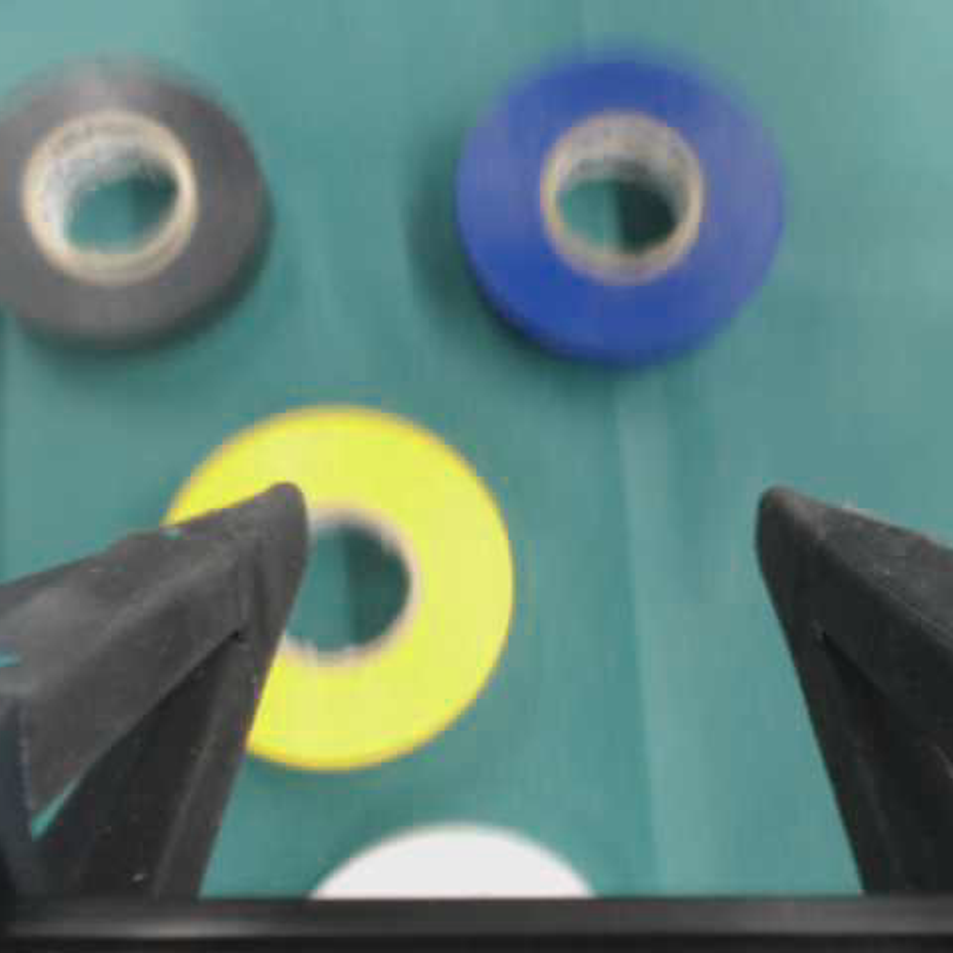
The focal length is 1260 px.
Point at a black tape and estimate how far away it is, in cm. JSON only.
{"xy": [70, 306], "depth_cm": 27.8}
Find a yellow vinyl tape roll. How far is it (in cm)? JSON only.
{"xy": [356, 705], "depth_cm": 26.3}
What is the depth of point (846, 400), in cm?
30.1
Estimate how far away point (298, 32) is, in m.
0.315
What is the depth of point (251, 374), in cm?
29.6
